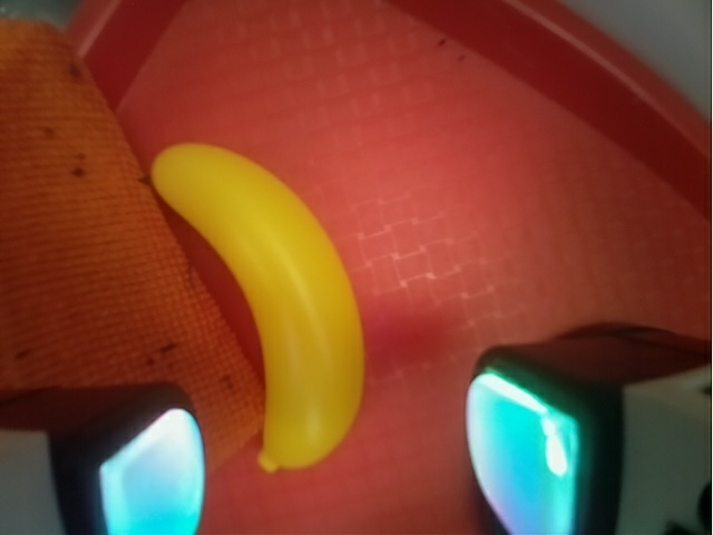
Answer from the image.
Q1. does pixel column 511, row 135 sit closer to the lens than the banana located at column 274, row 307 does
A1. no

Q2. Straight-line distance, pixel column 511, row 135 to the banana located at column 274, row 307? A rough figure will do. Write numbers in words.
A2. eighty-five millimetres

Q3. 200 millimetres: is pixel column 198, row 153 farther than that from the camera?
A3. no

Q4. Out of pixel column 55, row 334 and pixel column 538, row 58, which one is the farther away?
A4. pixel column 538, row 58

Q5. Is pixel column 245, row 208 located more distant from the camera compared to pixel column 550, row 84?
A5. no

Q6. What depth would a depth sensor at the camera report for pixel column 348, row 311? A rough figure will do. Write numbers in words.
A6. eighty-eight millimetres

